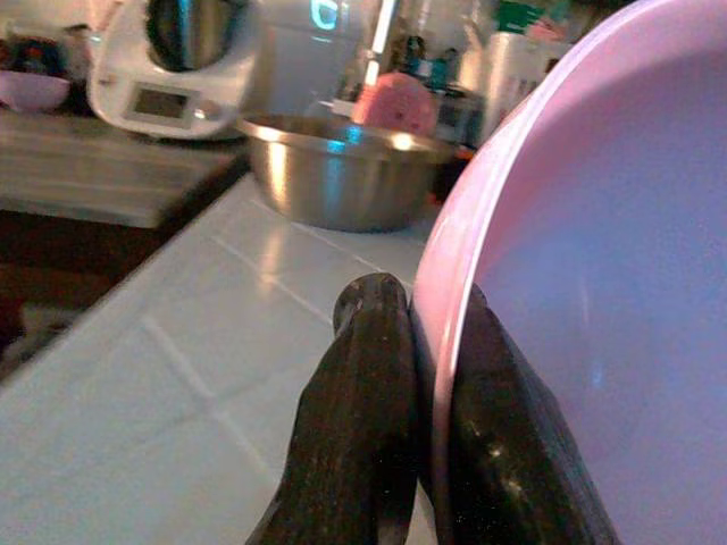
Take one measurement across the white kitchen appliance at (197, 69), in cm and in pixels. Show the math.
Real size ~ 29.4 cm
Edge pixels: (92, 69), (257, 69)
Size in pixels = 257 - 92 = 165 px
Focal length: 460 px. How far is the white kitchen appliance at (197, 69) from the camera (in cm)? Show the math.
Distance = focal length * real size / size in pixels = 460 * 29.4 / 165 = 82.0 cm
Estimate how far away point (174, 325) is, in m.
0.29
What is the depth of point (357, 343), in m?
0.07
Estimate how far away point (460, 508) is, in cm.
6.1
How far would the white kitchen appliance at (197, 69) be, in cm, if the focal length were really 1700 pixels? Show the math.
Distance = focal length * real size / size in pixels = 1700 * 29.4 / 165 = 302.9 cm
